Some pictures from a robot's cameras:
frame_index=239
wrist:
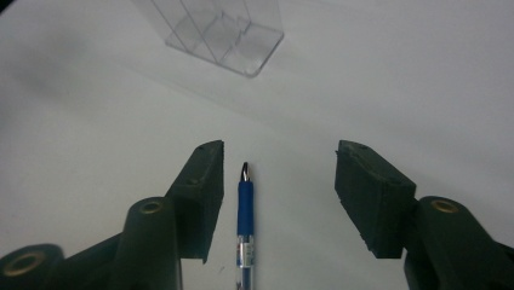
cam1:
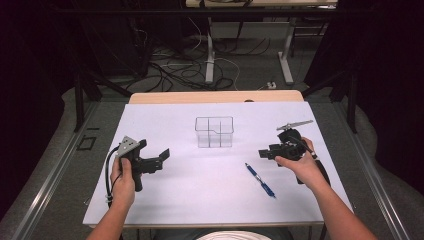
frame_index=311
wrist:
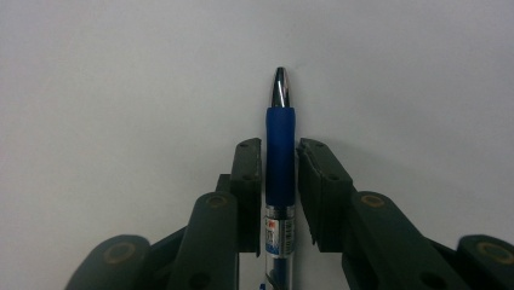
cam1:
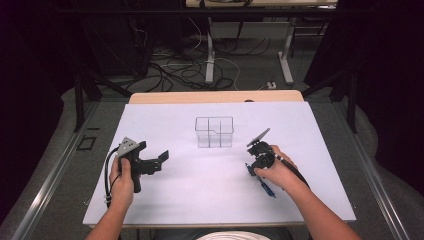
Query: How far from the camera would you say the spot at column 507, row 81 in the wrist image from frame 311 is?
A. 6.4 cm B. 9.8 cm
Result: B
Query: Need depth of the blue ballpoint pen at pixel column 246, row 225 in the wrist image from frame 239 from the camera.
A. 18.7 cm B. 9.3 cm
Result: A
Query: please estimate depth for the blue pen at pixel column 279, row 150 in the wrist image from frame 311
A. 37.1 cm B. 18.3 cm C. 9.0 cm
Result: C
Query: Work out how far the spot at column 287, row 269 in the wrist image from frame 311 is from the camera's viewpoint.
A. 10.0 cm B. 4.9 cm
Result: A
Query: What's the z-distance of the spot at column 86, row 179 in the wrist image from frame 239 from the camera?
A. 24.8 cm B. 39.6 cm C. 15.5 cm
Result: A
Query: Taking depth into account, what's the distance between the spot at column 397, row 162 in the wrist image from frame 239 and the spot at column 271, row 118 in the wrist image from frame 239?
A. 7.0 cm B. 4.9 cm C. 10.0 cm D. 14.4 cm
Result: C
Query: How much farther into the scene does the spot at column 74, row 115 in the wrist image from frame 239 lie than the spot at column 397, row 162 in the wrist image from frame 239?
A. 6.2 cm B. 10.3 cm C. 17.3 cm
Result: B
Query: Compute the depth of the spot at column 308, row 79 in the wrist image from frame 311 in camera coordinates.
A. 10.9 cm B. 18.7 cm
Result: A
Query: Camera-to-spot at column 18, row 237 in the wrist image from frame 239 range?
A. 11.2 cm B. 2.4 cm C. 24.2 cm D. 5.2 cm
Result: C
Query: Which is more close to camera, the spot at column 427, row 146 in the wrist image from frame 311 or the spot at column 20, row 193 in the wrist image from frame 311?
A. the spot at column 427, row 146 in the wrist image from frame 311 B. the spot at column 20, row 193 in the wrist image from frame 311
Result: A
